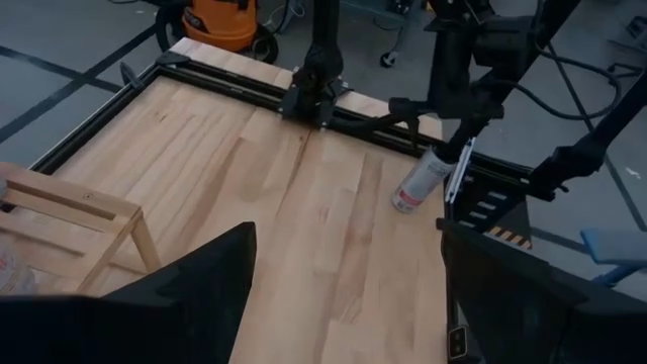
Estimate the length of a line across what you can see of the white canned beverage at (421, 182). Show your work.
True size ≈ 5.2 cm
Opposite edges: (409, 173), (431, 190)
Apparent size = √((431 - 409)² + (190 - 173)²) = 28 px
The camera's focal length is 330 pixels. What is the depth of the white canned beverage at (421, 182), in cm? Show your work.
Depth = focal length × true size / apparent size = 330 × 5.2 / 28 = 61.3 cm
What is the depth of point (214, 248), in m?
0.08
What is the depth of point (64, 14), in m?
2.31
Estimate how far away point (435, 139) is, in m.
0.85
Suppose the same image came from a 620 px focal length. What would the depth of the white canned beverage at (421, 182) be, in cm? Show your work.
Depth = focal length × true size / apparent size = 620 × 5.2 / 28 = 115.1 cm
